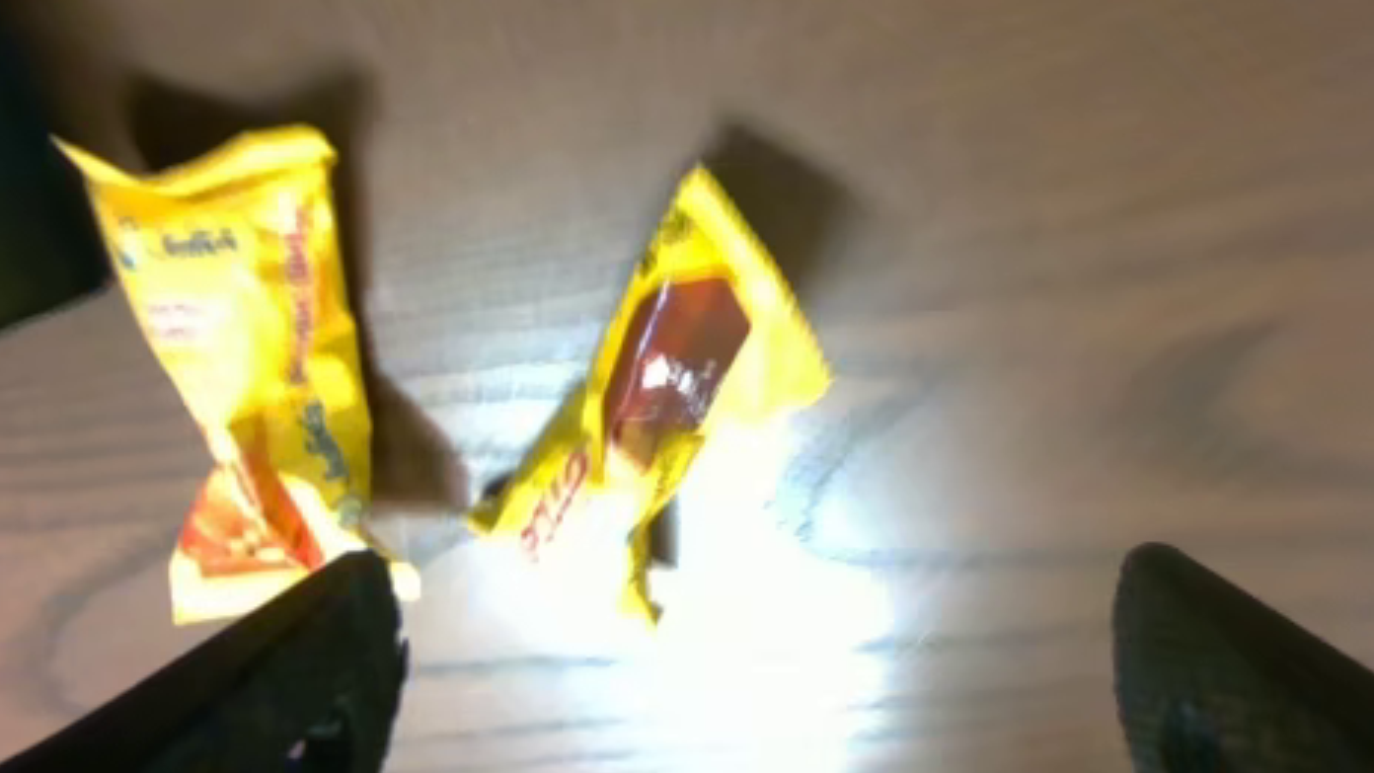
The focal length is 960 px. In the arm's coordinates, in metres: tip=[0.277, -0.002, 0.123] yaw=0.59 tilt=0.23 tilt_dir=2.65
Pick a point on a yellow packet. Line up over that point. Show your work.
Yellow packet: pixel (709, 362)
Going straight down, the gripper lands at: (803, 332)
Offset right in the picture ≈ -0.019 m
Offset up in the picture ≈ -0.007 m
Picture right, in the arm's axes = (cos(yaw), sin(yaw)) = (cos(0.59), sin(0.59)) = (0.831, 0.556)
Picture up, in the arm's axes = (-sin(yaw), cos(yaw)) = (-0.556, 0.831)
Move = offset right × picture right + offset up × picture up = -0.019 × (0.831, 0.556) + (-0.007) × (-0.556, 0.831) = (-0.012, -0.016) m
New position = tip + move = (0.277, -0.002) + (-0.012, -0.016) = (0.265, -0.018) m
Length of the move = √((-0.012)² + (-0.016)²) = 0.02000 m
Lined up before the move (within 0.02 m)? 0.02000 ≥ 0.02, so no
